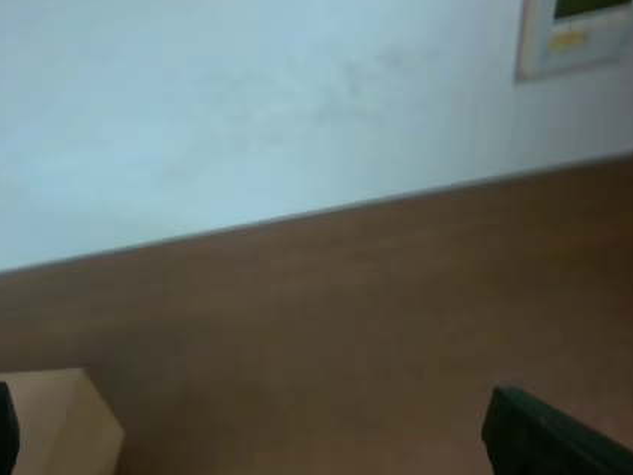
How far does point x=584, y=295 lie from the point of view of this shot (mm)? Approx. 512mm
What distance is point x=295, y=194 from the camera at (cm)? Approx. 64.8cm
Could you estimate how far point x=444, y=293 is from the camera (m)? Approx. 0.530m
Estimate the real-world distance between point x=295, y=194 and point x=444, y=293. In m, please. Approx. 0.230m
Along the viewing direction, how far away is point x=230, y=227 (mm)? Approx. 661mm
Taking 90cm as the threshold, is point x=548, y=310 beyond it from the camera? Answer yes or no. No
